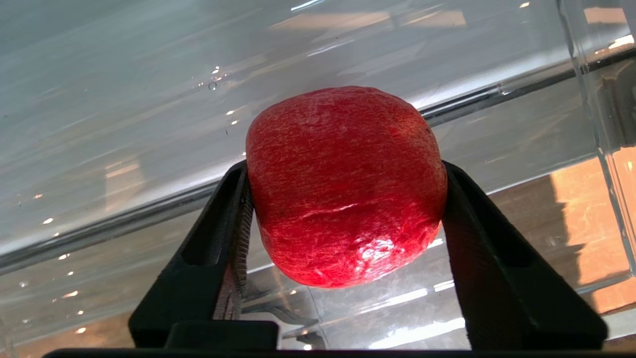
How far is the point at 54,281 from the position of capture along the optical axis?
0.809 ft

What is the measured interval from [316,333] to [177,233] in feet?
0.43

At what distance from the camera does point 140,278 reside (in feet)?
0.79

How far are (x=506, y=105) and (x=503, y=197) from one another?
0.06 m

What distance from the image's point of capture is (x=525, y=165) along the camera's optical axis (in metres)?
0.22

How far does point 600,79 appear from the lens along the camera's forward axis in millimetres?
207

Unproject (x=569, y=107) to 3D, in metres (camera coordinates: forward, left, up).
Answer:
(0.210, -0.168, 0.048)

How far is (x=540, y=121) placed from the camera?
21.4 centimetres

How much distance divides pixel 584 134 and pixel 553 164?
2.6cm

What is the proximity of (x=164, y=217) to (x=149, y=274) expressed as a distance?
0.04 meters

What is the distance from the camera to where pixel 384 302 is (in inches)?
9.70

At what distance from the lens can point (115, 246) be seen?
242 millimetres

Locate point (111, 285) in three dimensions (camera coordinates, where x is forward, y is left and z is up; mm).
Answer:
(243, 158, -81)

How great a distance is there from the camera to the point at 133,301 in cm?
24.2

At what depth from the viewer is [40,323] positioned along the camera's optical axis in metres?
0.25

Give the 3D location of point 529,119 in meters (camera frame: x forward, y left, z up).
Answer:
(0.214, -0.143, 0.041)

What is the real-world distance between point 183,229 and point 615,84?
31.1cm
